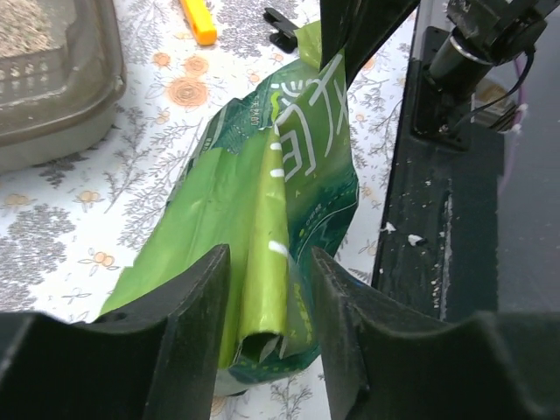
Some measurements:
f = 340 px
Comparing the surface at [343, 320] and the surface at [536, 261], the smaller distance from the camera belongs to the surface at [343, 320].
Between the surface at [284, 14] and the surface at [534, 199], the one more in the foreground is the surface at [534, 199].
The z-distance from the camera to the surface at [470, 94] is 0.42 m.
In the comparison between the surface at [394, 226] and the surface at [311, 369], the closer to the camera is the surface at [311, 369].
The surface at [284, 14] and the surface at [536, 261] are 0.42 m apart.
